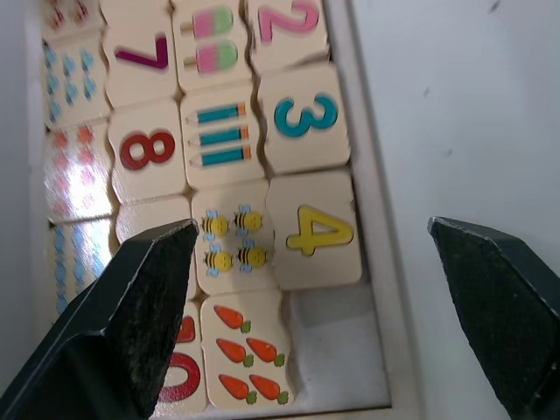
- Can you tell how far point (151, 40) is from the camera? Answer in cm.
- 12.7 centimetres
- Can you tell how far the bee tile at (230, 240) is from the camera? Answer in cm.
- 11.3 centimetres
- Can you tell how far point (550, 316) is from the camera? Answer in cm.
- 5.9 centimetres
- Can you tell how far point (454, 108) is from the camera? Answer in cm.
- 11.1 centimetres
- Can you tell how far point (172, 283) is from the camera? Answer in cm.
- 8.3 centimetres
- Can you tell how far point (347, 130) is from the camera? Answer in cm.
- 11.3 centimetres
